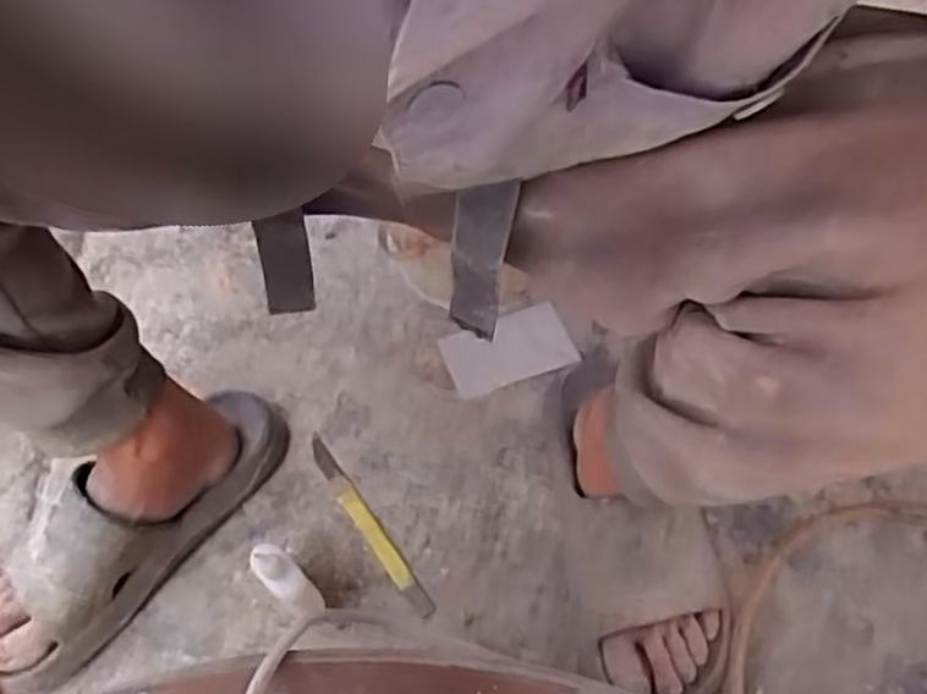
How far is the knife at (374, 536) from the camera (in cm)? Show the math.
Edges: (311, 442), (430, 616)
Actual size across the view ≈ 17.0 cm
Size in pixels = sqrt((430 - 311)^2 + (616 - 442)^2) = 211 px
Focal length ≈ 840 px
Distance from the camera = focal length * actual size / size in pixels = 840 * 17.0 / 211 = 67.7 cm
